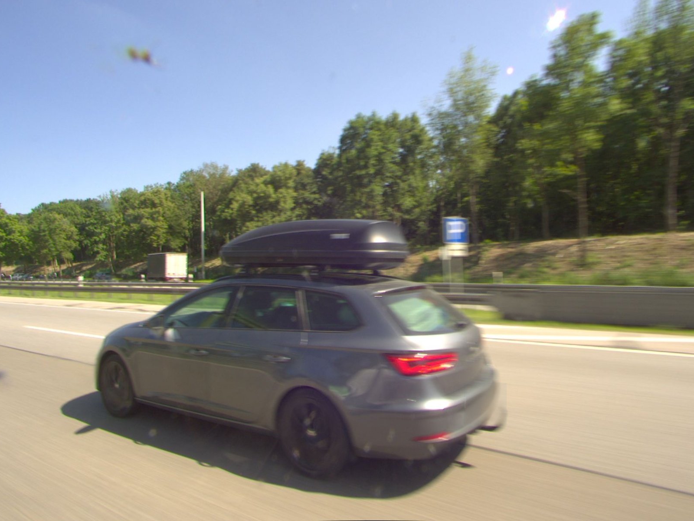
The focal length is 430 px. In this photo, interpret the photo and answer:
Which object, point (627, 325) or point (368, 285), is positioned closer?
point (368, 285)

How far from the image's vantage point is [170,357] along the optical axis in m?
3.91

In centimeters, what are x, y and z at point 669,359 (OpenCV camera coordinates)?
(537, 159, 678)

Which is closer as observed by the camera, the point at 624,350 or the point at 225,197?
the point at 624,350

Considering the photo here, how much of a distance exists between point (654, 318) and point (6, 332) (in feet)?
51.7

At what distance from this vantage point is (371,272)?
3859mm

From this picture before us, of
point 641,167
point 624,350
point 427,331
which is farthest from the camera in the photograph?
point 641,167

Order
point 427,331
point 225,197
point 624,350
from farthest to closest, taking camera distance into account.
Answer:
point 225,197
point 624,350
point 427,331

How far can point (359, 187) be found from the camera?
147 ft

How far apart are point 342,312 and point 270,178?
4792 centimetres

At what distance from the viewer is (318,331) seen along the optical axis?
3.10 meters

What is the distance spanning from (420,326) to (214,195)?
7675 centimetres

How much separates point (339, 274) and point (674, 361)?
6441 millimetres

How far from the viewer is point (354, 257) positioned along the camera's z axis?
3.25 metres

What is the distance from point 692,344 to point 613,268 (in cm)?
1869

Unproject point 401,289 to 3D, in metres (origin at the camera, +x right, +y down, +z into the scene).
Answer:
(0.39, 0.20, 2.98)

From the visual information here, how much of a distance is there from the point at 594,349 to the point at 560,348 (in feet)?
1.97

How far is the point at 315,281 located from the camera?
3396 millimetres

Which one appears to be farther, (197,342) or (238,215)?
(238,215)

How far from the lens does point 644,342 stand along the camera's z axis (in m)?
8.38

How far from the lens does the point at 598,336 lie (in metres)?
9.26

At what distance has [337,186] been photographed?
53.0 meters

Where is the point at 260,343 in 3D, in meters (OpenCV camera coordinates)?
(-0.68, 0.63, 3.39)
